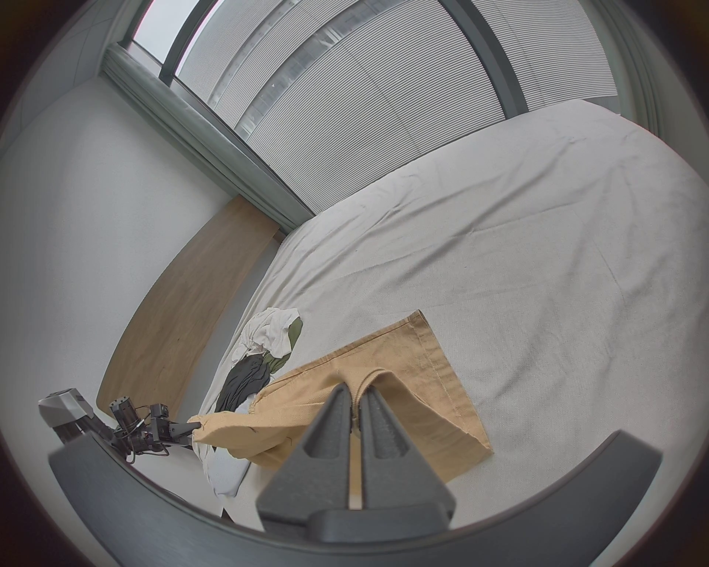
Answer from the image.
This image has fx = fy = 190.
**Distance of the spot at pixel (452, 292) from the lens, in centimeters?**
Roughly 30.3 cm

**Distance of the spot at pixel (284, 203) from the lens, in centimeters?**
Roughly 118.2 cm

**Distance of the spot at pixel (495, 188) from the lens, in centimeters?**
Roughly 36.4 cm

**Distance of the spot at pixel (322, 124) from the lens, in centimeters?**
Roughly 84.6 cm

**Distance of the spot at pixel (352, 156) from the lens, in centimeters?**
Roughly 96.2 cm

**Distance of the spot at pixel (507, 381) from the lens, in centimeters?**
Roughly 17.7 cm

